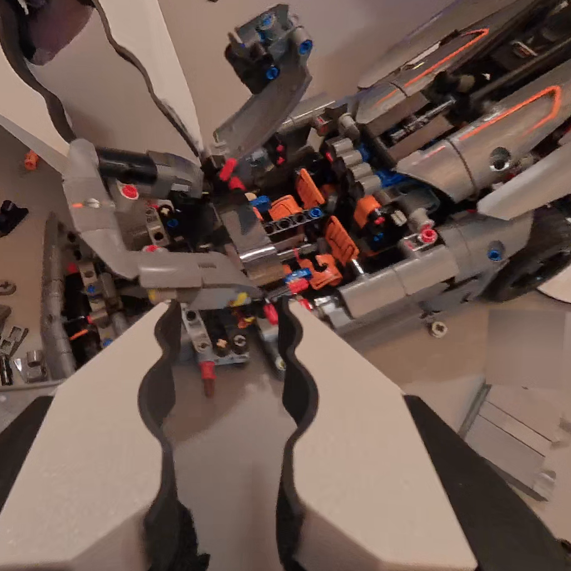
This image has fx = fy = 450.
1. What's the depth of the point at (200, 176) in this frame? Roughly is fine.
20 centimetres
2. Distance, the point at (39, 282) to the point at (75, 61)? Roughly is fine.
19 centimetres
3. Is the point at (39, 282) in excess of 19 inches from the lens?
No
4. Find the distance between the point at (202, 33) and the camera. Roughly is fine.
36 centimetres
